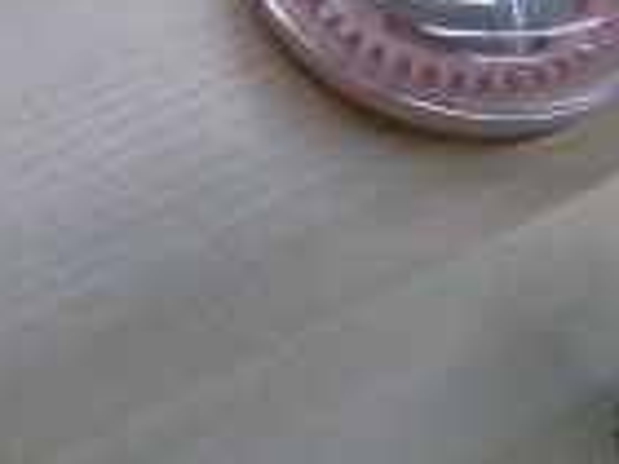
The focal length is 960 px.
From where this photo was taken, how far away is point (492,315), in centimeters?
approx. 11.0 centimeters
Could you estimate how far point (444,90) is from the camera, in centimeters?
approx. 11.0 centimeters
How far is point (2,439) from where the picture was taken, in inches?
approx. 3.7 inches
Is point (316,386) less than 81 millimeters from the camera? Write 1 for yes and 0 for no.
0
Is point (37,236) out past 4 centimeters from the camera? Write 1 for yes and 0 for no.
1
